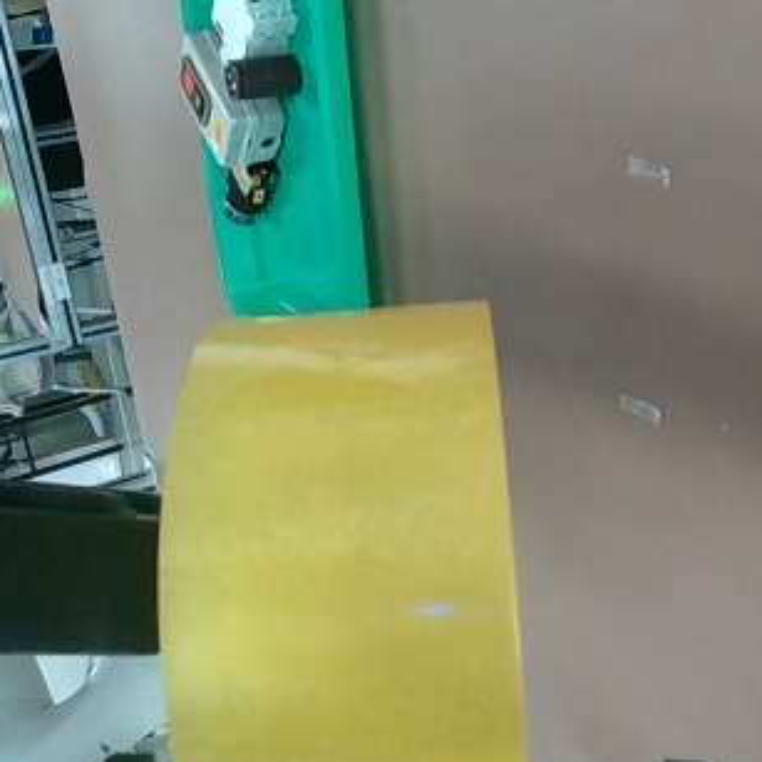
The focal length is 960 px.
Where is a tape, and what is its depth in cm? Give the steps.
Pixel: (346, 611)
Edge pixels: (158, 630), (517, 603)
Size in pixels = √((517 - 158)² + (630 - 603)²) = 360 px
Physical size ≈ 5.7 cm
Distance = focal length · physical size / size in pixels = 960 · 5.7 / 360 = 15.2 cm
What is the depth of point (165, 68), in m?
1.001
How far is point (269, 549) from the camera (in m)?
0.154
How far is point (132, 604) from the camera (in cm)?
19.2
